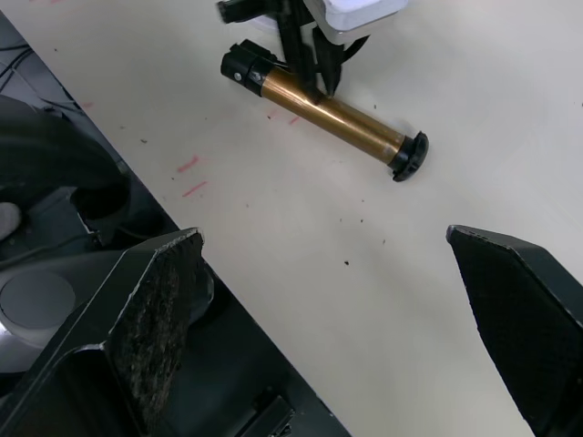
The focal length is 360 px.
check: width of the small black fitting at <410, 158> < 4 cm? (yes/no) Yes.
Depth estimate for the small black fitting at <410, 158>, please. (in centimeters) About 27.8 cm from the camera.
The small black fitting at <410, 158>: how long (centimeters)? close to 4.3 cm
